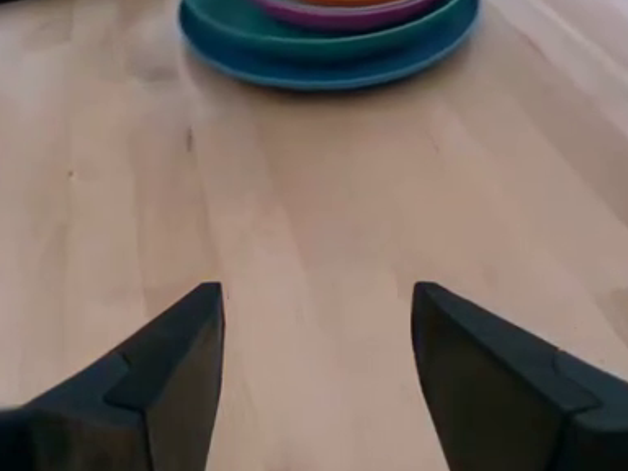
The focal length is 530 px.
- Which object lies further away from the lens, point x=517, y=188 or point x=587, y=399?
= point x=517, y=188
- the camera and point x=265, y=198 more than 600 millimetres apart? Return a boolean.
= false
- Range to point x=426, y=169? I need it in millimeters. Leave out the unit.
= 351
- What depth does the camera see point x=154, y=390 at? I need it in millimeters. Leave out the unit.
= 63
